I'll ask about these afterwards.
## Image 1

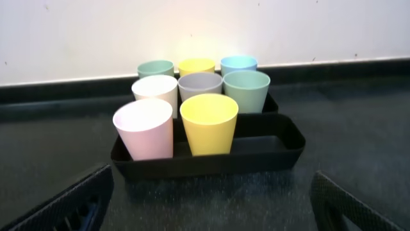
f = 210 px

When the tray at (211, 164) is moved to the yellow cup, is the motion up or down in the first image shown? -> up
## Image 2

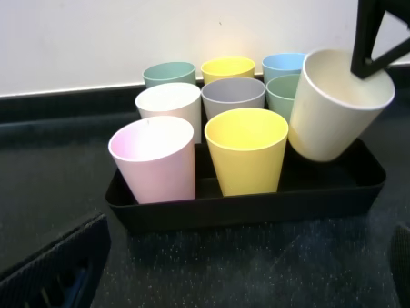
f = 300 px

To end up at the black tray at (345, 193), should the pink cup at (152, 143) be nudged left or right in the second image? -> right
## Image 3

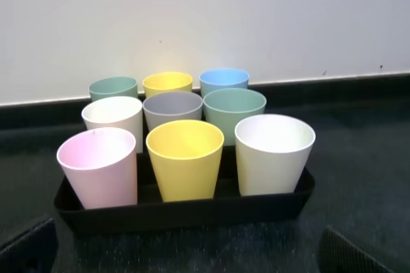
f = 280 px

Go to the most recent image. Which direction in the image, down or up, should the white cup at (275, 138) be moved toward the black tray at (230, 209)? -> down
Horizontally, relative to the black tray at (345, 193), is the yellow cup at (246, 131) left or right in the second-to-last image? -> left
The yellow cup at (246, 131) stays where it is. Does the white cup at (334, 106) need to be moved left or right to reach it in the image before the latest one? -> left
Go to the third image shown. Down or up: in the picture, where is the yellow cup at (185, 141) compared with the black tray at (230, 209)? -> up
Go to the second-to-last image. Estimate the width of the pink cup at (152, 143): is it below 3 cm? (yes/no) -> no
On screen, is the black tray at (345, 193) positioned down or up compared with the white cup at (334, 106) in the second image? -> down
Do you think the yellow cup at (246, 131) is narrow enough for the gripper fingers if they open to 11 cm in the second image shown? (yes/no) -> yes
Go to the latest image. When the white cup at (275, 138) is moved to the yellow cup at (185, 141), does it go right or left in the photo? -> left
